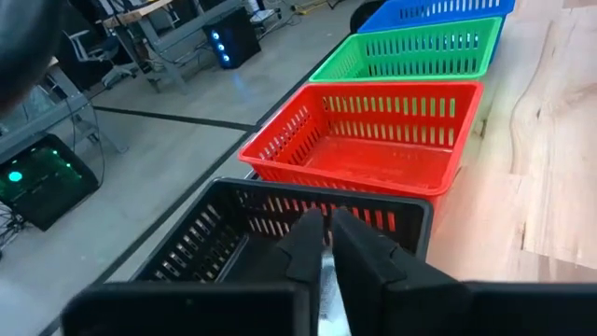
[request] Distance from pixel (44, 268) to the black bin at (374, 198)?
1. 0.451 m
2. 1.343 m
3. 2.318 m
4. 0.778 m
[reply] 3.
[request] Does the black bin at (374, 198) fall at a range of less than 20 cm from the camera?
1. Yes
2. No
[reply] 1.
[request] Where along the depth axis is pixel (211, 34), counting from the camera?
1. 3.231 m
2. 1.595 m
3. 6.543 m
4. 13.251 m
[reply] 1.
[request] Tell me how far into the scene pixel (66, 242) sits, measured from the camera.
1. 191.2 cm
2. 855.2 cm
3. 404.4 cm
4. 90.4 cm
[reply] 1.
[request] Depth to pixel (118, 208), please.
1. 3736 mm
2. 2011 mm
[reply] 2.
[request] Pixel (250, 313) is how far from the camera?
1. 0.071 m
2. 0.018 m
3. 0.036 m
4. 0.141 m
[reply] 3.
